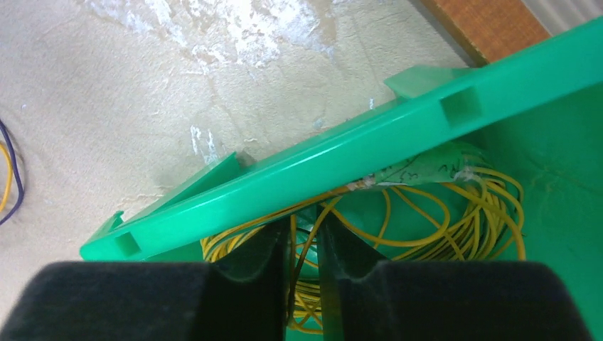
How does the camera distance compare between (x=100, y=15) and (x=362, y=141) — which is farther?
(x=100, y=15)

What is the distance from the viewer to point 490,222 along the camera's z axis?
123mm

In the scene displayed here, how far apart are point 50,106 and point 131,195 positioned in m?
0.061

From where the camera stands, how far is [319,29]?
0.131 metres

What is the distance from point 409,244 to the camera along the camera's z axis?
0.479 ft

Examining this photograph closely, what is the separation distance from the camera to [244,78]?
14.3 cm

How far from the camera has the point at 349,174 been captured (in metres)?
0.068

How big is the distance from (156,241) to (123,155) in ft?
0.347

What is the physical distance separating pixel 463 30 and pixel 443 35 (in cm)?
2.6

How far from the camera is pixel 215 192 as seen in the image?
0.075m

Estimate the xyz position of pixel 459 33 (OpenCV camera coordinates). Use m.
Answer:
(0.052, -0.049, 0.105)

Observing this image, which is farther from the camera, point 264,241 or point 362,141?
point 264,241

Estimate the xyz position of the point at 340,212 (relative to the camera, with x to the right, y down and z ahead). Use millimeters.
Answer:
(16, 18, 152)

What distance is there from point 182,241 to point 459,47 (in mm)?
126

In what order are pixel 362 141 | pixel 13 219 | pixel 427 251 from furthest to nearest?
1. pixel 13 219
2. pixel 427 251
3. pixel 362 141

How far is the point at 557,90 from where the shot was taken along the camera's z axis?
57 millimetres

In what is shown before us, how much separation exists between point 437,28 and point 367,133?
8.9 cm

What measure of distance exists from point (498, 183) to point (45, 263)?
261 millimetres

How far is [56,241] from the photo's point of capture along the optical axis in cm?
19.1

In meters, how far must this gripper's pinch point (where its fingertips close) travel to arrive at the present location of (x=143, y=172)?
0.090

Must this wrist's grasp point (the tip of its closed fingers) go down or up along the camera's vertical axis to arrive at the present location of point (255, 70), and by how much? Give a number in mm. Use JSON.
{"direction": "up", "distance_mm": 63}

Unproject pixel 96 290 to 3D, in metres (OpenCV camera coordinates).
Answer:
(-0.022, 0.012, 0.032)

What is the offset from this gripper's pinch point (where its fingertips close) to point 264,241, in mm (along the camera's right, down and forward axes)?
(-11, 5, -57)

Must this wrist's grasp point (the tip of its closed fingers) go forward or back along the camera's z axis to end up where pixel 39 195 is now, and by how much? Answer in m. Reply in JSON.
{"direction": "forward", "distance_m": 0.031}

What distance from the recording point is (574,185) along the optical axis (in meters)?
0.079

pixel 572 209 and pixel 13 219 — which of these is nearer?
pixel 572 209

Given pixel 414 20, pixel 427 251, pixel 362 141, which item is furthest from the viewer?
pixel 427 251
